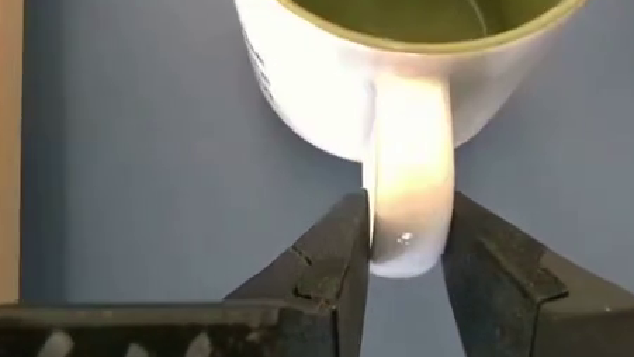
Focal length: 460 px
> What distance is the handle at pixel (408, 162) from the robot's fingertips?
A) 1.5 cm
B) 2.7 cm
B) 2.7 cm
